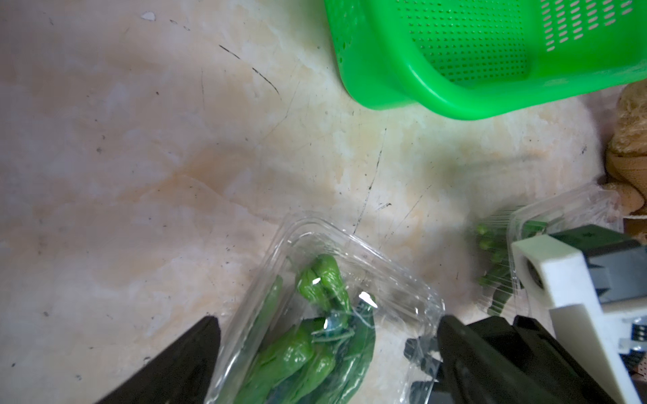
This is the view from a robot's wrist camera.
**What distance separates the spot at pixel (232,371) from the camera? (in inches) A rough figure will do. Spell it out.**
Six inches.

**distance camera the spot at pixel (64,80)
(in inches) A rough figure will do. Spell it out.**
Five inches.

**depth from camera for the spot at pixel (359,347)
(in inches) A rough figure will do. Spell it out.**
Six inches.

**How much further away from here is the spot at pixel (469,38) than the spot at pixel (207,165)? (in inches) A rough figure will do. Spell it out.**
Four inches.

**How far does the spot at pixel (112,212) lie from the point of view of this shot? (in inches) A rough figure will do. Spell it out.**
Five inches.

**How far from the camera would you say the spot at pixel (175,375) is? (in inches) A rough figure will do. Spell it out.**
Three inches.

